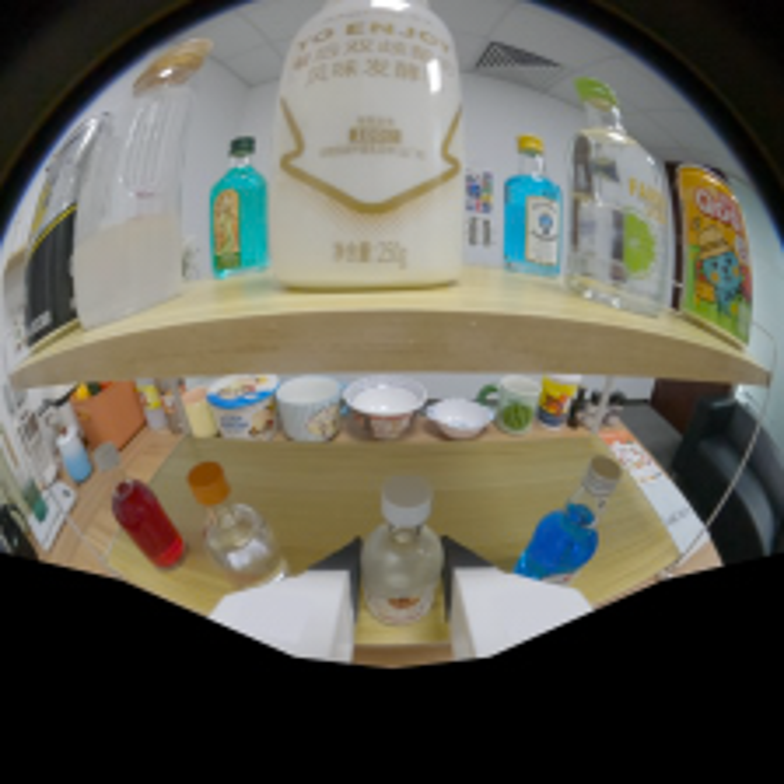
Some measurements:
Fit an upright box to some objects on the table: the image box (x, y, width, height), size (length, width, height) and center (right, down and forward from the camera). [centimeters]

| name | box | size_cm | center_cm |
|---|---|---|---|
| clear bottle with orange cap | [189, 462, 98, 122] | [3.3, 2.5, 9.7] | [-7.5, 8.1, 12.7] |

